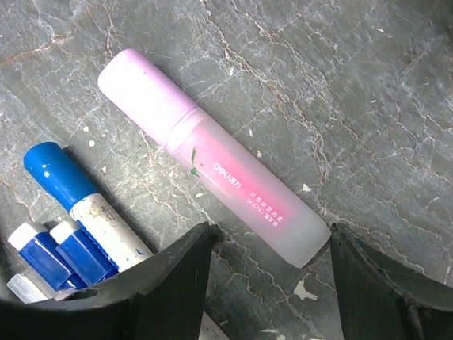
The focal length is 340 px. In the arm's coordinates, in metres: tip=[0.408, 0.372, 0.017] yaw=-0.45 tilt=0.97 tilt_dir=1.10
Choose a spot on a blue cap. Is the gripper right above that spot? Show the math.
Blue cap: at (50, 166)
Going straight down, the gripper lands at: (270, 229)
Error right in the image ≈ -0.092 m
Error up in the image ≈ 0.027 m
Image right, in the arm's axes = (cos(yaw), sin(yaw)) = (cos(-0.45), sin(-0.45)) = (0.900, -0.435)
Image up, in the arm's axes = (-sin(yaw), cos(yaw)) = (0.435, 0.900)
Move = error right × image right + error up × image up = -0.092 × (0.900, -0.435) + 0.027 × (0.435, 0.900) = (-0.071, 0.064) m
Goal = tip + move = (0.408, 0.372) + (-0.071, 0.064) = (0.337, 0.436) m
Distance to move = √((-0.071)² + 0.064²) = 0.096 m
Lined up (within 0.02 m)? 0.096 ≥ 0.02, so no
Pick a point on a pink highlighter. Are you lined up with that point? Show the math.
Pink highlighter: at (134, 85)
Going straight down, the gripper lands at: (270, 229)
Error right in the image ≈ -0.057 m
Error up in the image ≈ 0.060 m
Image right, in the arm's axes = (cos(yaw), sin(yaw)) = (cos(-0.45), sin(-0.45)) = (0.900, -0.435)
Image up, in the arm's axes = (-sin(yaw), cos(yaw)) = (0.435, 0.900)
Move = error right × image right + error up × image up = -0.057 × (0.900, -0.435) + 0.060 × (0.435, 0.900) = (-0.025, 0.079) m
Goal = tip + move = (0.408, 0.372) + (-0.025, 0.079) = (0.383, 0.451) m
Distance to move = √((-0.025)² + 0.079²) = 0.083 m
Lined up (within 0.02 m)? 0.083 ≥ 0.02, so no
